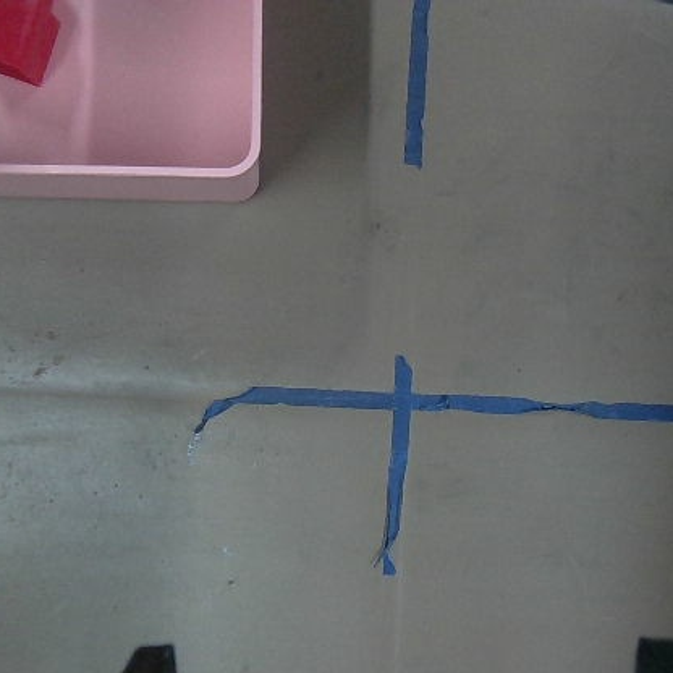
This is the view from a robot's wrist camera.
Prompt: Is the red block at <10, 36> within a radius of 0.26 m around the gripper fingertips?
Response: No

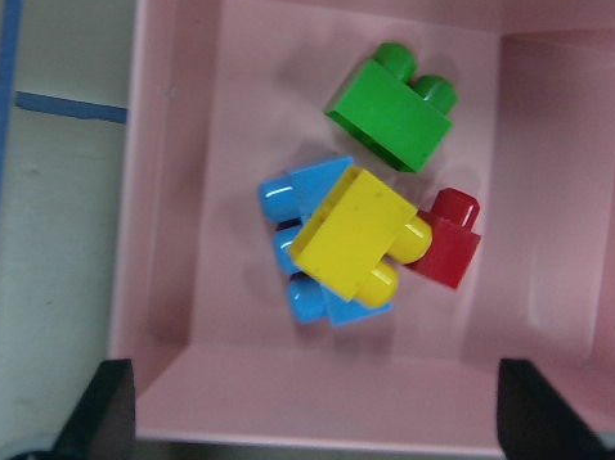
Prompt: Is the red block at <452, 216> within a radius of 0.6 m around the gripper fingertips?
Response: Yes

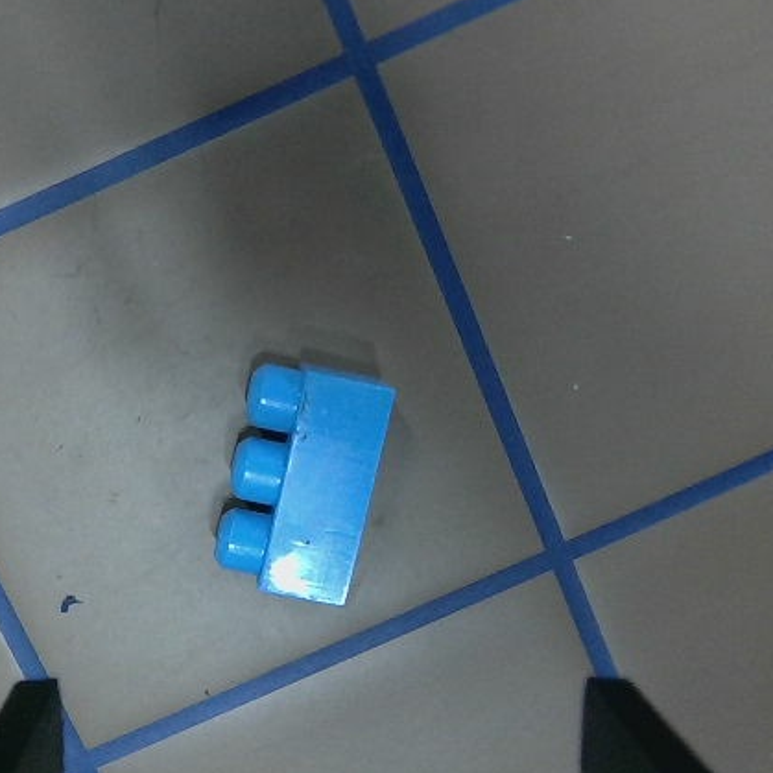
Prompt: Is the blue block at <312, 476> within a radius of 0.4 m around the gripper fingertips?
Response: Yes

